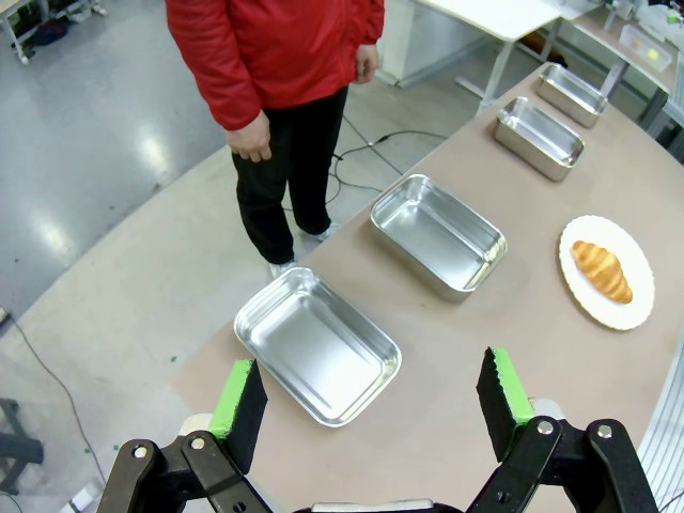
Q: Which side edge, right or left, would the croissant leave the frame through if it took the longest horizontal path out?
A: left
Q: Tapping the croissant on its left edge sends it which way, toward the centre or away from the centre of the image?
A: away from the centre
